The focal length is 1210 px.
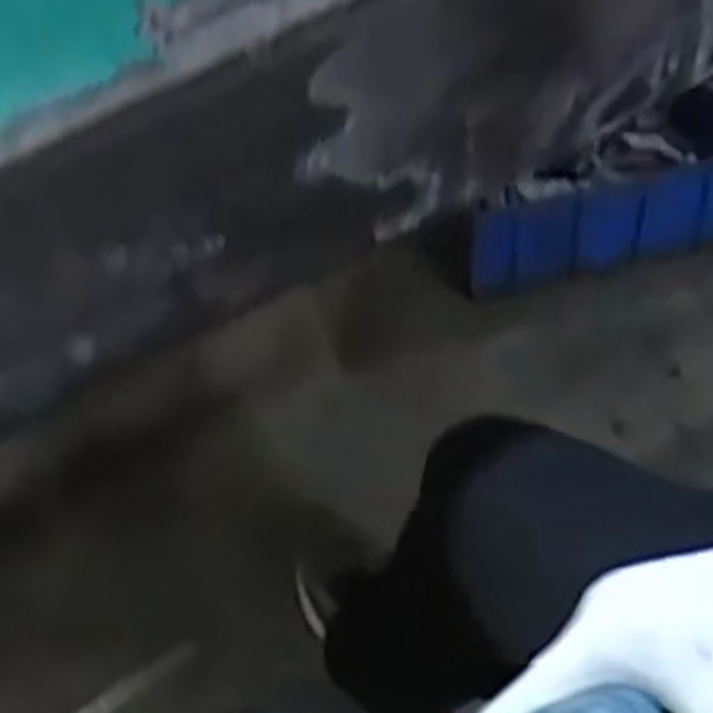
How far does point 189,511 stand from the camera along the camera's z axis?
1.206m

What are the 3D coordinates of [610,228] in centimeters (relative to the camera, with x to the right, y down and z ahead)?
(26.7, -13.6, 129.6)

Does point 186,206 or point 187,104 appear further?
point 186,206

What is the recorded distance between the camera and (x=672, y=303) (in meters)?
1.313

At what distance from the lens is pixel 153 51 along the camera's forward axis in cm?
49.4

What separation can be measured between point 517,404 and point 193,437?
1.115 feet

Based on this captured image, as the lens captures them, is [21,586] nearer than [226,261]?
No

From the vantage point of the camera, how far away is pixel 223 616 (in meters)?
1.223

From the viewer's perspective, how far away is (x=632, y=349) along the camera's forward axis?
1298mm

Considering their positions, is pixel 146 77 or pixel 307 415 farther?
pixel 307 415

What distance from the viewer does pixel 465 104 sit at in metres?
0.629

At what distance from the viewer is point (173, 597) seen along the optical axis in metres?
1.206

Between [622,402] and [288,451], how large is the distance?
0.359 m

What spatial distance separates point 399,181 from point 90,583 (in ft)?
2.289

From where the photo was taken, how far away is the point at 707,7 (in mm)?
670

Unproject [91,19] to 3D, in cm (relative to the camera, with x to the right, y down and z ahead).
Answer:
(-12.2, -15.5, 54.7)

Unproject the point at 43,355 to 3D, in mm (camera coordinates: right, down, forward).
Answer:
(-149, 0, 569)

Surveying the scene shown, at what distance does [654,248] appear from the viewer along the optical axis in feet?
4.346

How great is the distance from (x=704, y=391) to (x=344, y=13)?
857 mm

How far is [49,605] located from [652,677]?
0.957 meters

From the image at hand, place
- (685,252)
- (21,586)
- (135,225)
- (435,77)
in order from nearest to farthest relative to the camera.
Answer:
(135,225), (435,77), (21,586), (685,252)

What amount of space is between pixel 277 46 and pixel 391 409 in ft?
2.463

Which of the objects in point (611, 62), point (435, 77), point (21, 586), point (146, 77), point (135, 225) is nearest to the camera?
point (146, 77)
